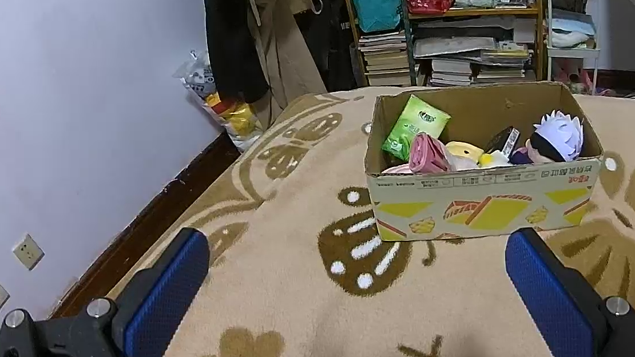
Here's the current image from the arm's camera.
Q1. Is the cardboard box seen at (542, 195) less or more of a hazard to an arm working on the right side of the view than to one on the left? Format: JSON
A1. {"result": "more"}

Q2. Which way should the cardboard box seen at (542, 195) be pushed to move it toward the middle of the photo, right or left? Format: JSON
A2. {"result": "left"}

